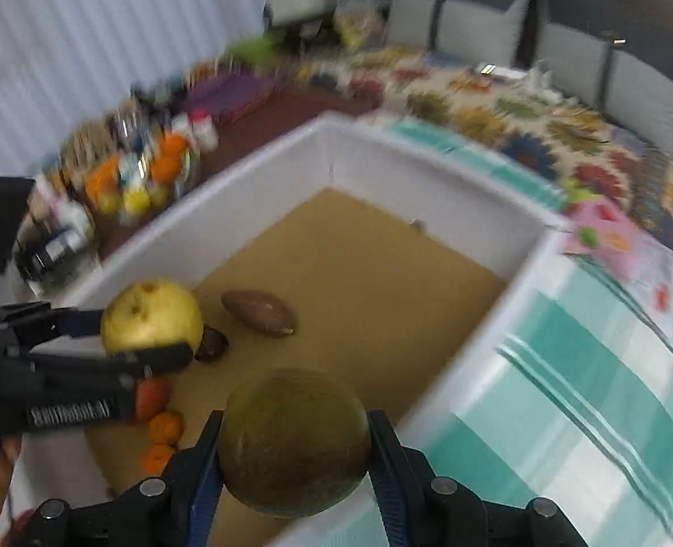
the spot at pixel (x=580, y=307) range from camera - 0.321m
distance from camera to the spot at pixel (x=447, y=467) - 0.244m
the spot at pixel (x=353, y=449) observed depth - 0.091m
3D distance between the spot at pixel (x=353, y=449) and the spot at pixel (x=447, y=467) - 0.205m
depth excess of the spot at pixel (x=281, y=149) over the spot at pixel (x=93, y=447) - 0.119m
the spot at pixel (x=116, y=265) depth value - 0.302m
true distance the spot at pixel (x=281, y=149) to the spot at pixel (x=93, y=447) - 0.393m
